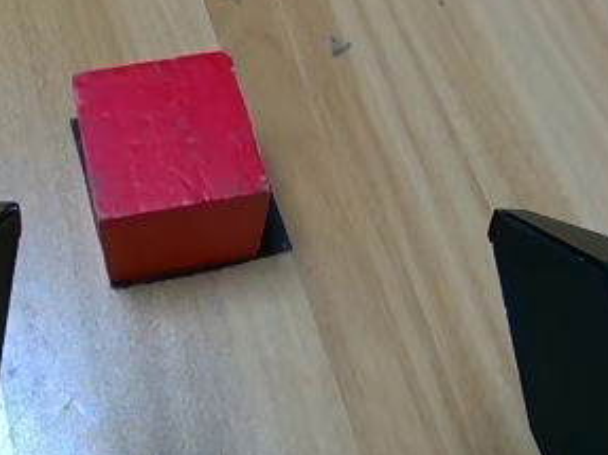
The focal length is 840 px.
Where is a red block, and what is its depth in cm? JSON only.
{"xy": [181, 193], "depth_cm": 18.4}
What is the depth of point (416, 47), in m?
0.25
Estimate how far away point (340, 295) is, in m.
0.21
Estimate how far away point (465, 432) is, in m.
0.20
